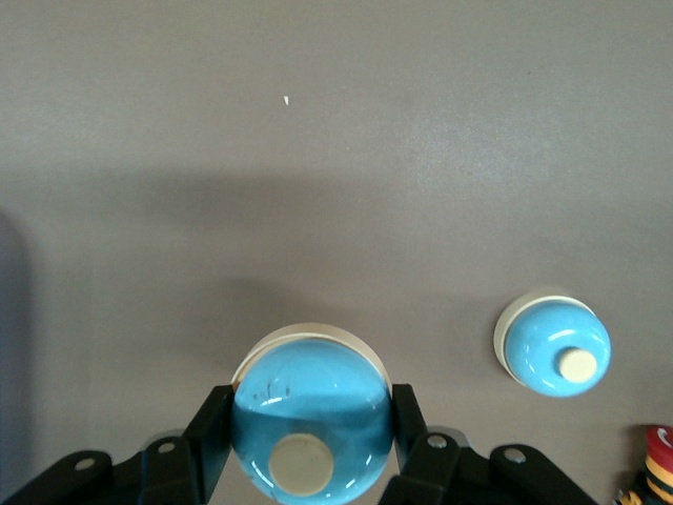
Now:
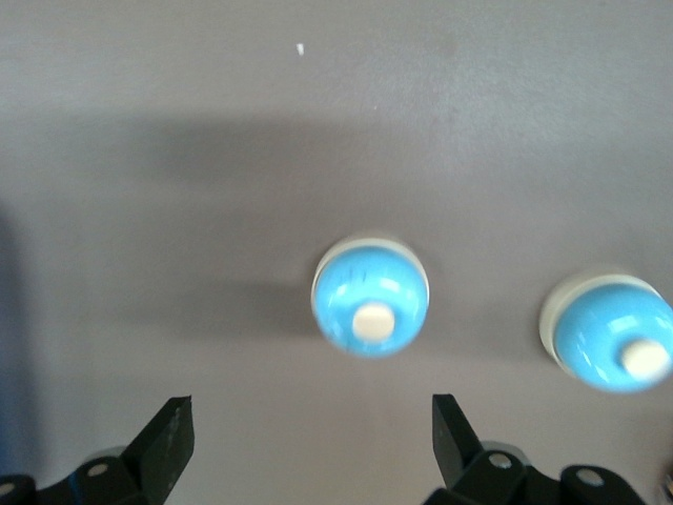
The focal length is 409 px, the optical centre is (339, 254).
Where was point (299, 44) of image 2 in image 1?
[285, 97]
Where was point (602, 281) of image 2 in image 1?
[544, 300]
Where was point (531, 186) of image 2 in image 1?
[480, 217]
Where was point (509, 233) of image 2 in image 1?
[463, 257]
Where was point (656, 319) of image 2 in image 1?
[588, 332]
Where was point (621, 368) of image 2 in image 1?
[560, 375]
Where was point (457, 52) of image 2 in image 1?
[415, 105]
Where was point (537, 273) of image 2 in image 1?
[489, 293]
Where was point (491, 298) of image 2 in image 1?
[450, 315]
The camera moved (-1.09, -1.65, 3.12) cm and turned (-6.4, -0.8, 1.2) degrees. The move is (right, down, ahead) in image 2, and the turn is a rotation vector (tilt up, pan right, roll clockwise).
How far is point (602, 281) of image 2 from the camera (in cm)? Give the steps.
In image 1: (544, 300)
Lens distortion: small
Corrected for the turn = (544, 300) rotated by (6.4, 0.8, -1.2) degrees = (550, 250)
Disparity in x = 550 − 602 = -52 px
Pixels from centre = 550 − 339 = 211 px
Depth = (focal length × move right − pixels from centre × move ahead) / disparity = (409 × (-1.09) − 211 × 3.12) / (-52) = (-445.81 − 658.32) / (-52) = -1104.13 / (-52) = 21.2 cm
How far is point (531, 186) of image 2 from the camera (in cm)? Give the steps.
In image 1: (480, 217)
Lens distortion: small
Corrected for the turn = (480, 217) rotated by (6.4, 0.8, -1.2) degrees = (488, 167)
Disparity in x = 488 − 531 = -43 px
Pixels from centre = 488 − 339 = 149 px
Depth = (focal length × move right − pixels from centre × move ahead) / disparity = (409 × (-1.09) − 149 × 3.12) / (-43) = (-445.81 − 464.88) / (-43) = -910.69 / (-43) = 21.2 cm
